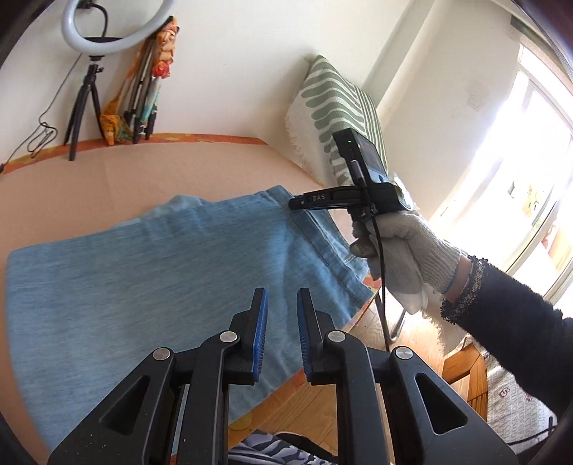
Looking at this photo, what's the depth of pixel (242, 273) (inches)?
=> 10.1in
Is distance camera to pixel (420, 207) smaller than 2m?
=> yes
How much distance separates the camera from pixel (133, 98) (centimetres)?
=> 34.3cm
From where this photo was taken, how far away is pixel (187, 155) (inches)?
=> 18.0in
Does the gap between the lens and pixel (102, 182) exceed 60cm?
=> no
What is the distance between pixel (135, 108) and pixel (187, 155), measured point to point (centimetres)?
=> 19.1cm
